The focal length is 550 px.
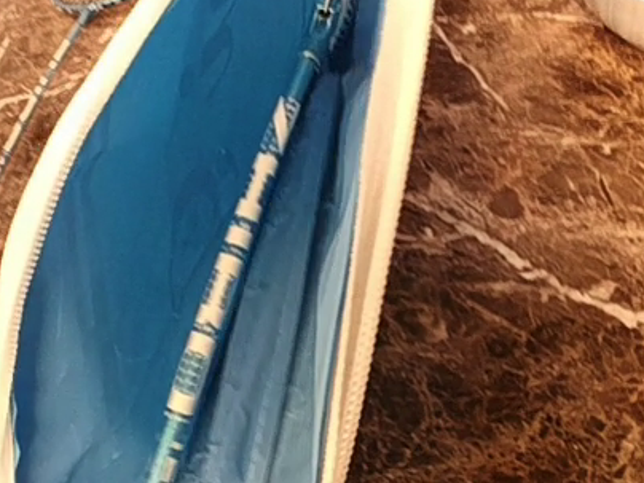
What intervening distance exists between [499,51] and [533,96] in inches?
1.42

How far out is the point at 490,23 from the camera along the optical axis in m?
0.291

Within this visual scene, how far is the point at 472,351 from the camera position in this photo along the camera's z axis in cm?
22.1

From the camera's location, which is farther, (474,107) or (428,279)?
(474,107)

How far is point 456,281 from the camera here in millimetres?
236

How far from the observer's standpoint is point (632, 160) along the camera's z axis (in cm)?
23.5

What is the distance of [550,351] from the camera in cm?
21.2

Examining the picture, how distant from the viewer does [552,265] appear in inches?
8.91

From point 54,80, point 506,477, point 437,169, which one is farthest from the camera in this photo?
point 54,80

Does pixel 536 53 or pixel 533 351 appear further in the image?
pixel 536 53

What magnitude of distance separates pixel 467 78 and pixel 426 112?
0.031 meters

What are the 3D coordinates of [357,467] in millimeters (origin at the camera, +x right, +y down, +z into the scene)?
(15, 94, 214)

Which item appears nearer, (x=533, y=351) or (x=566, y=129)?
(x=533, y=351)

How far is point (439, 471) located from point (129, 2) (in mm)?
407

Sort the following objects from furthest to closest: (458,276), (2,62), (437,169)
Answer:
(2,62)
(437,169)
(458,276)

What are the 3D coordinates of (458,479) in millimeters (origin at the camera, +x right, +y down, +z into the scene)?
(55, 95, 201)

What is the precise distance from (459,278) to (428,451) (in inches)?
3.02

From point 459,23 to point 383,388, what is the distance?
211 mm

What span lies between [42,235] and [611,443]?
0.211 metres

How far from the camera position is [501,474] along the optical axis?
19.7 cm

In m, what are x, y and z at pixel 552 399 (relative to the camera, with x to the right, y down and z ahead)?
(0.095, 0.063, 0.203)

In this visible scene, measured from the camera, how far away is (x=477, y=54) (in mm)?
284

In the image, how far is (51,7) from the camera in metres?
0.448
